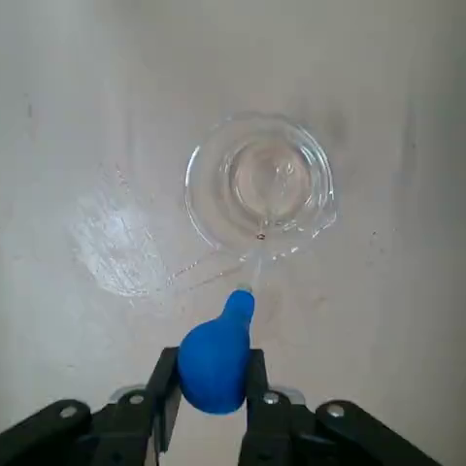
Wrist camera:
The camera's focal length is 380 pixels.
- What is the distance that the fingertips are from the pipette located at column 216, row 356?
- about 2.3 centimetres
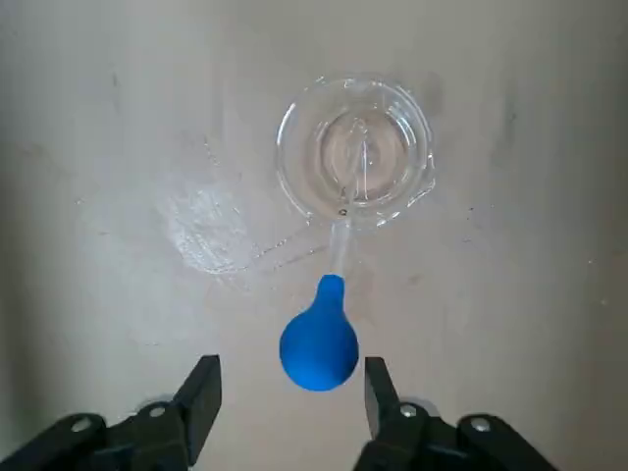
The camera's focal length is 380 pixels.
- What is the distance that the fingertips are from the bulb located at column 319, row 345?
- about 1.7 centimetres
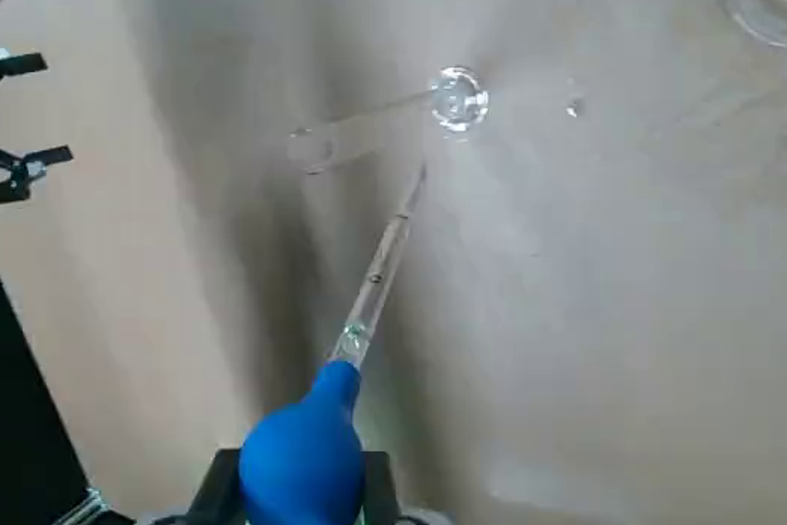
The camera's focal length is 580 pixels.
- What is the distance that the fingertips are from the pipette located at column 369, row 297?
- about 9.9 centimetres
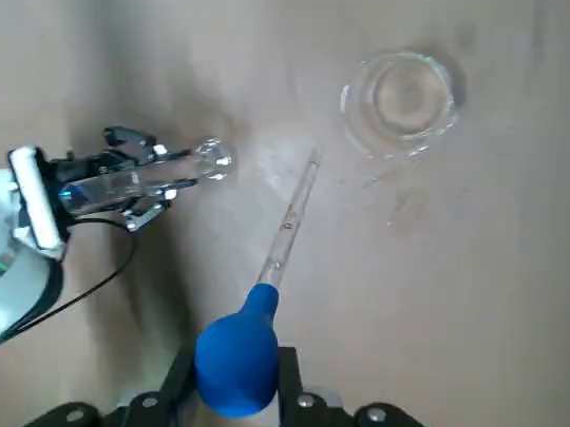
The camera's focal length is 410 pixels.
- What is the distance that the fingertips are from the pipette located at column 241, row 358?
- about 2.5 centimetres
